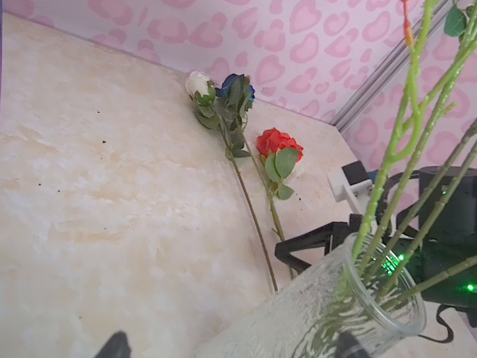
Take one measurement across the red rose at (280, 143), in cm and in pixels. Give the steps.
True span ≈ 7.8 cm
Opposite edges: (256, 142), (300, 145)
Span in the image = √((300 − 256)² + (145 − 142)²) = 44 px
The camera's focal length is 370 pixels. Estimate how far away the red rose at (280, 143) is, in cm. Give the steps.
Depth = focal length × true span ÷ span in the image = 370 × 7.8 ÷ 44 = 65.6 cm
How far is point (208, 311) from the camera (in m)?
0.388
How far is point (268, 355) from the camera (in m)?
0.268
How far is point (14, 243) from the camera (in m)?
0.326
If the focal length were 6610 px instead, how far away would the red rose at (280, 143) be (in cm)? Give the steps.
Depth = focal length × true span ÷ span in the image = 6610 × 7.8 ÷ 44 = 1171.8 cm
